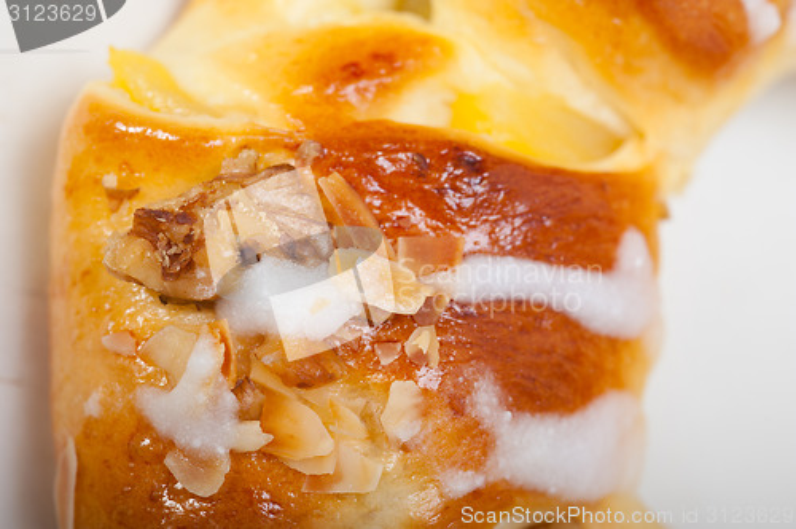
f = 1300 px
Question: Okay, and how long is the walnut piece at (220, 228)? In millimeters, please.
Answer: Approximately 21 mm

Question: What's the camera's distance to the walnut piece at (220, 228)? In millimeters, please.
Answer: Approximately 124 mm

Question: Length of the white icing drizzle at (567, 287) (longest side)? In millimeters, please.
Answer: Approximately 24 mm

